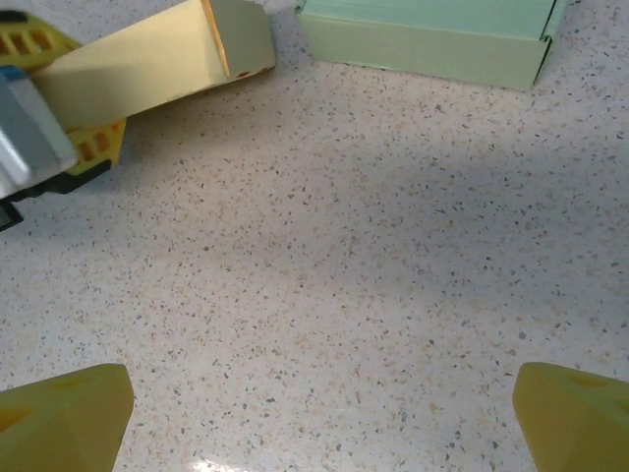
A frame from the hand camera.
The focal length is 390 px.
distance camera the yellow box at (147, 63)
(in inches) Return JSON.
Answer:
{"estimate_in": 8.0}
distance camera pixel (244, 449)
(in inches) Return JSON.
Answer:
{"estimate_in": 9.2}
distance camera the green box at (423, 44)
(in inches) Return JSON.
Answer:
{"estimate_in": 8.8}
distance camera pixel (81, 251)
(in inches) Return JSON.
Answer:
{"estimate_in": 12.0}
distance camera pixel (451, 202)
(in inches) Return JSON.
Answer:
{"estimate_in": 9.0}
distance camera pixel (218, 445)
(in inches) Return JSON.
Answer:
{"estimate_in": 9.4}
